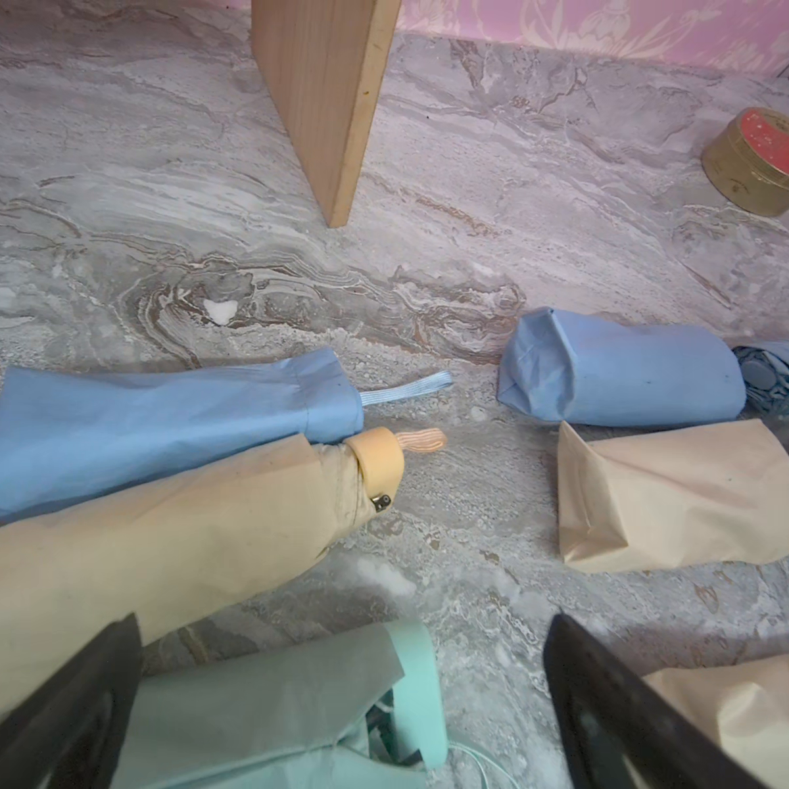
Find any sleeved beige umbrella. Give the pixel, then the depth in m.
(124, 567), 0.16m
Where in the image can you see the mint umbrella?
(275, 711)
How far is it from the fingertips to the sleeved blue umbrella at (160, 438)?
0.13m
